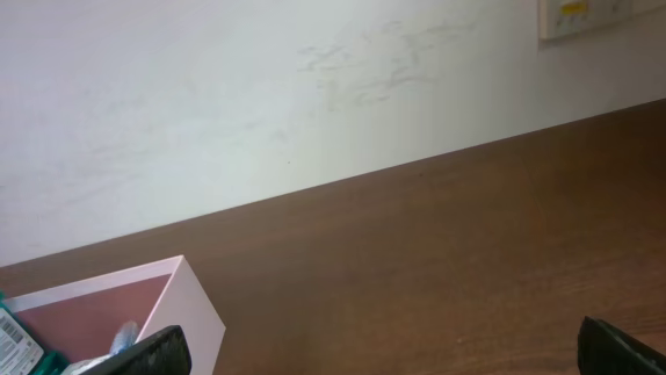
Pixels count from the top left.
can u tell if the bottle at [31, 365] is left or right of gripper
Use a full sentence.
The side of the gripper that the bottle at [31, 365] is on is the left.

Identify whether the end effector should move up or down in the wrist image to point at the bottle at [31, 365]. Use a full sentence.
For the fingers to point right at the bottle at [31, 365], the wrist-cam view says move down.

